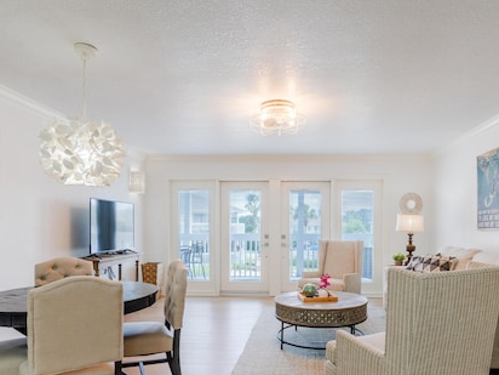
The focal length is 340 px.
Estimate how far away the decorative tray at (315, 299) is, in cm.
324.0
